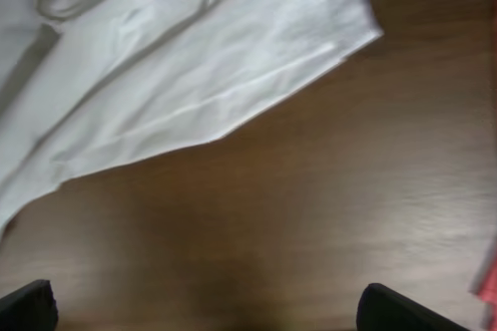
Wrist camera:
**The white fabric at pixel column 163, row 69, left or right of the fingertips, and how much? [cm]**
left by 4.5 cm

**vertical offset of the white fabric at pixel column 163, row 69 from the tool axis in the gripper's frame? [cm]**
up by 3.6 cm

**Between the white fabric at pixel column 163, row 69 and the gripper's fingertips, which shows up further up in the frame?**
the white fabric at pixel column 163, row 69

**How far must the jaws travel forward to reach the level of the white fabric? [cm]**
26.9 cm

